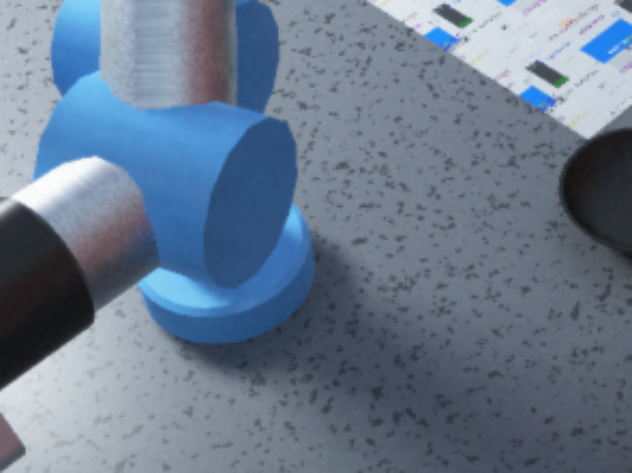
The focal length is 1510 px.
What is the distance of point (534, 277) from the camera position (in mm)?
960

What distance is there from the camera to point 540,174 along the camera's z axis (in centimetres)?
101.8

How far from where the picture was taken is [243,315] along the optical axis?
93.8 cm

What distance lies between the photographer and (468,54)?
1.106 meters

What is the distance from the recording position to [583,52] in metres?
1.092

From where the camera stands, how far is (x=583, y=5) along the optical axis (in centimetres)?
112.7

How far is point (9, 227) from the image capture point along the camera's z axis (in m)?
0.675
